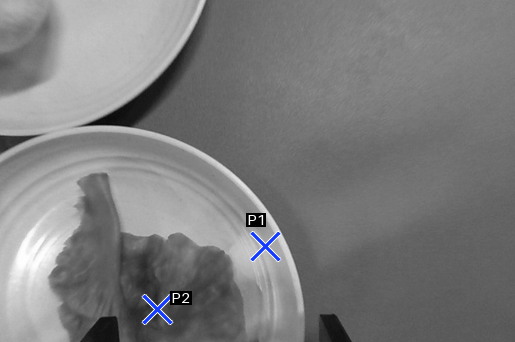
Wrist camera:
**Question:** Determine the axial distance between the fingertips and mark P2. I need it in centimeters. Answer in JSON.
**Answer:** {"value_cm": 2.7}

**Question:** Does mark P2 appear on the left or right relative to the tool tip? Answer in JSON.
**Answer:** {"value": "left"}

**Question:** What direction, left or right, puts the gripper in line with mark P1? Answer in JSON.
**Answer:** {"value": "right"}

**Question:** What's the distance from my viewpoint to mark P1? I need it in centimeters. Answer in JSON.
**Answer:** {"value_cm": 18.6}

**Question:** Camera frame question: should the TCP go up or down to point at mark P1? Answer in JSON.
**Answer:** {"value": "up"}

